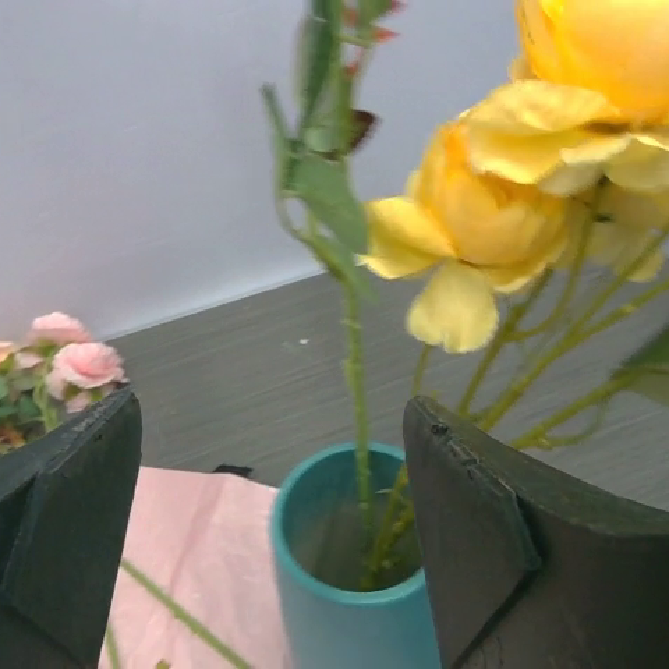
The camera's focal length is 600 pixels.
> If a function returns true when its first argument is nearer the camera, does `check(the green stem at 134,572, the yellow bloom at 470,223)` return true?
no
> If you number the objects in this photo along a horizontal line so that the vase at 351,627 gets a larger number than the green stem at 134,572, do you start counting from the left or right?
left
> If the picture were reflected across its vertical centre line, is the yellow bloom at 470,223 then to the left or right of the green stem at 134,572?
left
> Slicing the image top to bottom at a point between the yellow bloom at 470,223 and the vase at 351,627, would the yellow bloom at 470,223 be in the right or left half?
right
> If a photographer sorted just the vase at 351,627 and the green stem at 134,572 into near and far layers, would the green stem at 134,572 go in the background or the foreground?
the background
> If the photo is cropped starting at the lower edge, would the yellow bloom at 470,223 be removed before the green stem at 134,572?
no
